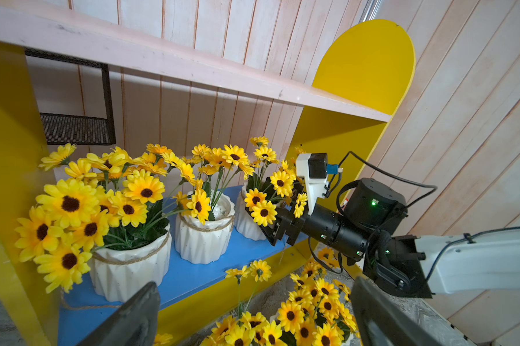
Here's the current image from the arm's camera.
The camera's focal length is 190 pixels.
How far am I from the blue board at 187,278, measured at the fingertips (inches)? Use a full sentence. From the fingertips, the distance to the blue board at 187,278 comes to 9.0 in.
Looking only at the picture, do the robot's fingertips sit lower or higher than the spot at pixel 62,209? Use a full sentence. The robot's fingertips are lower in the picture.
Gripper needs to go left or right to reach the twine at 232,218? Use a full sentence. Relative to my fingers, the twine at 232,218 is on my left.
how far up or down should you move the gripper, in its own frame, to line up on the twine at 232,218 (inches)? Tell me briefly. Move the gripper 4.0 in down.
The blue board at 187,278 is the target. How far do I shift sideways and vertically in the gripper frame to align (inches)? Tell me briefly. Shift 3.8 in left and 6.4 in down.
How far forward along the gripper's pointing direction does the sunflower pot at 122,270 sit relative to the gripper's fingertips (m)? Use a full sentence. Depth-wise, along the approach, the sunflower pot at 122,270 lies in front of the fingers by 0.082 m.
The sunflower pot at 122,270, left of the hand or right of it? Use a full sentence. Aligning the TCP with the sunflower pot at 122,270 requires a shift to the left.
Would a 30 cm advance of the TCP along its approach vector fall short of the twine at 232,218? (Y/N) N
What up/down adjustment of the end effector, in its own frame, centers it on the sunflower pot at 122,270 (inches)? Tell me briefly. The gripper should go 3.6 in down.
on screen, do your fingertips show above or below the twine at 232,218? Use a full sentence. In the image, the fingertips are below the twine at 232,218.
